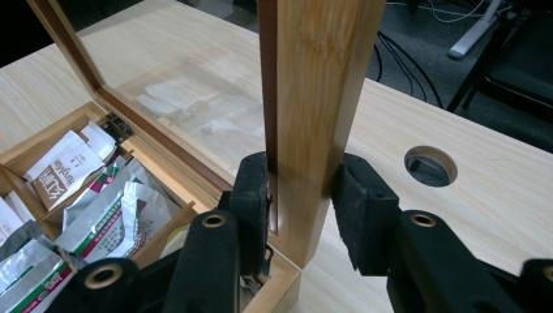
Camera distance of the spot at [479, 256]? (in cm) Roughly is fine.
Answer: 23 cm.
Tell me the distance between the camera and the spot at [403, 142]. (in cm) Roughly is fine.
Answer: 30 cm.
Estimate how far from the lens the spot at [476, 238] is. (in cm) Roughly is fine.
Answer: 24 cm.
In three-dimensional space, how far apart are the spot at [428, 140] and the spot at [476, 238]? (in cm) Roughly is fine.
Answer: 11 cm.
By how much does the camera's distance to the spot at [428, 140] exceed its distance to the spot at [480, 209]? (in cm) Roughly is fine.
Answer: 5 cm.
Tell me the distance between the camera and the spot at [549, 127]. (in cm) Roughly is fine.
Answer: 110 cm.
